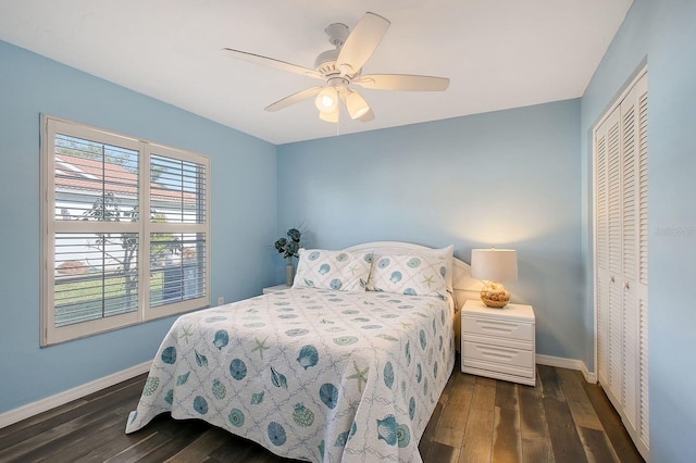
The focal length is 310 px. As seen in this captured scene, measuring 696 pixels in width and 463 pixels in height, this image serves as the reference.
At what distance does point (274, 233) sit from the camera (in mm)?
4285

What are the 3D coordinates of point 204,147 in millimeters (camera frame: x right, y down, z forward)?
(-1504, -886, 3303)

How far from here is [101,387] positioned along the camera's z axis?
2457mm

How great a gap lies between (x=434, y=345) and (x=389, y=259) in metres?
1.00

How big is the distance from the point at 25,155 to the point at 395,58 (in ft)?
8.38

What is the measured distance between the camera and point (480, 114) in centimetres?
316

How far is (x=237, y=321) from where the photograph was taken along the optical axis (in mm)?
1955

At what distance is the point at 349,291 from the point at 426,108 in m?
1.91

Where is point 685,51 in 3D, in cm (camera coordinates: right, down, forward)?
(126, -67, 117)

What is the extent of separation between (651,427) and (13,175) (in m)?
3.84

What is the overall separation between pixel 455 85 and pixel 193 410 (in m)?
2.97

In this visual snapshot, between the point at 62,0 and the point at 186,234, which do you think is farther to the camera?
the point at 186,234

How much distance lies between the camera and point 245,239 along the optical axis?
381 centimetres

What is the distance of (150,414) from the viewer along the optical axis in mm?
1945

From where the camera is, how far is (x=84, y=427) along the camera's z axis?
6.46 ft

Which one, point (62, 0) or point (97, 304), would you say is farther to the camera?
point (97, 304)

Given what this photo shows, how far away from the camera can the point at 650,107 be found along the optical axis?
146 centimetres

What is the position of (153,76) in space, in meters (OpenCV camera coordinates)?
(-1.49, -1.19, 2.42)

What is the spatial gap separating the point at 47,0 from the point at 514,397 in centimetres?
377

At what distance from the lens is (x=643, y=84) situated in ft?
5.40

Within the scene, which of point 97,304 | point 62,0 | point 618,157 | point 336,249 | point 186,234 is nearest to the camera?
point 62,0

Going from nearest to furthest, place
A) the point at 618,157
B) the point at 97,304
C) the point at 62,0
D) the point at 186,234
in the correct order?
the point at 62,0 < the point at 618,157 < the point at 97,304 < the point at 186,234

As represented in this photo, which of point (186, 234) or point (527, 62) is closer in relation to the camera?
point (527, 62)
